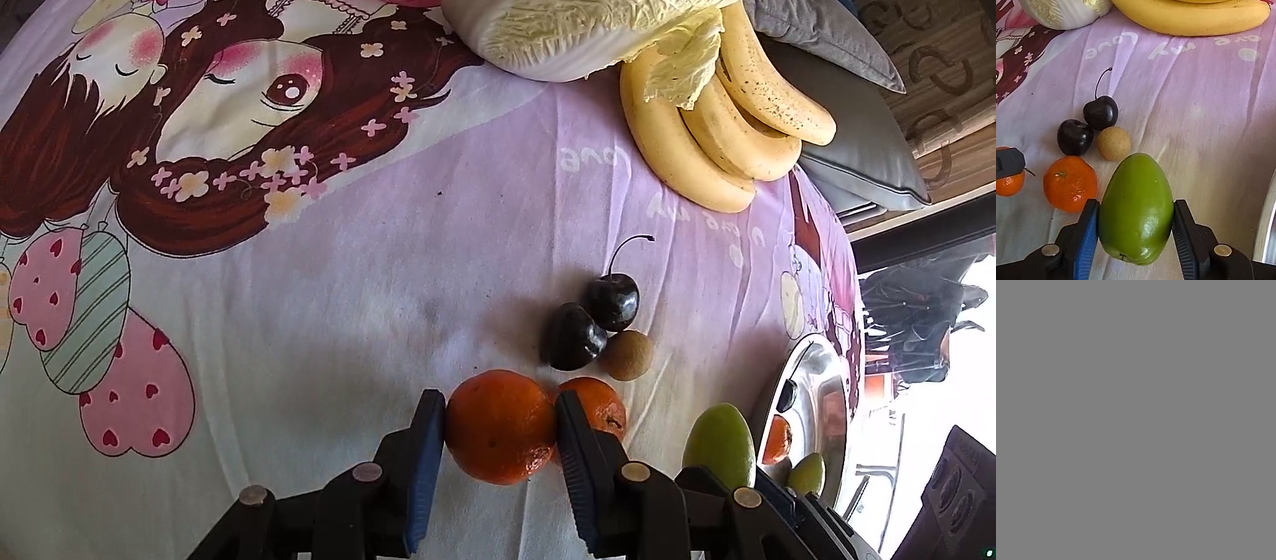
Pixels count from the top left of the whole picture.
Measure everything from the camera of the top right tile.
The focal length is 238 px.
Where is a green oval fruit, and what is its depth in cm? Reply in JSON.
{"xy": [1136, 215], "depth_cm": 10.0}
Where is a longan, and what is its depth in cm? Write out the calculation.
Pixel: (1114, 143)
Opposite edges: (1095, 144), (1131, 144)
Size in the image = 1131 − 1095 = 36 px
Real size ≈ 2.7 cm
Depth = focal length × real size ÷ size in the image = 238 × 2.7 ÷ 36 = 17.9 cm
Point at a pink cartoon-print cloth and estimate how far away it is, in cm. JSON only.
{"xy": [1206, 102], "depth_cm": 17.7}
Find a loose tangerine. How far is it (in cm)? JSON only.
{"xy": [1070, 189], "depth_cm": 15.3}
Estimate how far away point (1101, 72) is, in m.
0.217
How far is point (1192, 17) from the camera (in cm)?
19.6
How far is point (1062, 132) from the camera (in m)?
0.181
